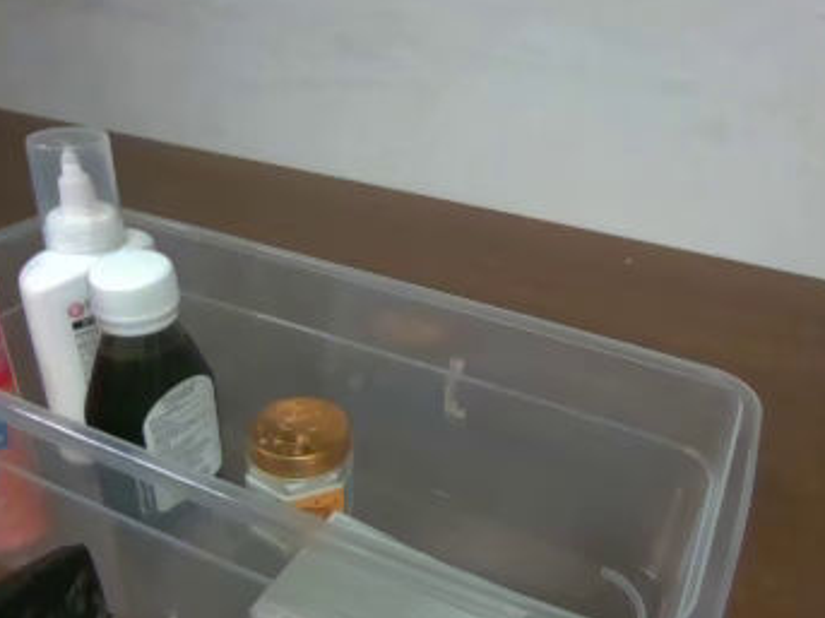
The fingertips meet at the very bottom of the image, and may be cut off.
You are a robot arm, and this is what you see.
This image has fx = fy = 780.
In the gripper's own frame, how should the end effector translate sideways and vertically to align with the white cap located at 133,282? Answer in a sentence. To line the gripper up with the white cap located at 133,282 in its own frame, it should move 12.6 centimetres to the left and 3.8 centimetres down.
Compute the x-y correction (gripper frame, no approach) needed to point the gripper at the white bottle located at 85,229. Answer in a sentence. To center the white bottle located at 85,229 on the tool axis, the gripper moves 16.0 centimetres to the left and 3.2 centimetres down.
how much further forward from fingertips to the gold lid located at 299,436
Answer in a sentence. The forward offset of the gold lid located at 299,436 from the gripper's fingertips along the gripper's pointing direction is 18.7 centimetres.
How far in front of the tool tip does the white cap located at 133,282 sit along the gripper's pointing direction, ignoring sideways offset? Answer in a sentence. The fingertips would draw even with the white cap located at 133,282 after a forward move of 18.5 centimetres.
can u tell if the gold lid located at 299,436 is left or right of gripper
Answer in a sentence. The lateral correction needed for the gold lid located at 299,436 is to the left.
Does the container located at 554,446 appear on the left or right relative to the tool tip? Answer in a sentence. To center on the container located at 554,446, the arm must translate right.
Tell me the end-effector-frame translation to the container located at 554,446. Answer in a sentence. The fingertips will meet the container located at 554,446 after a gripper-frame move of 2.7 centimetres to the right, 10.7 centimetres down and 18.3 centimetres forward.
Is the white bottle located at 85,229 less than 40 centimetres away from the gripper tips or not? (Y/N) Y
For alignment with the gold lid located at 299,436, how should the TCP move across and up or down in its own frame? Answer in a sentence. The in-plane displacement from the gripper axis to the gold lid located at 299,436 amounts to 7.3 centimetres to the left and 10.5 centimetres down.
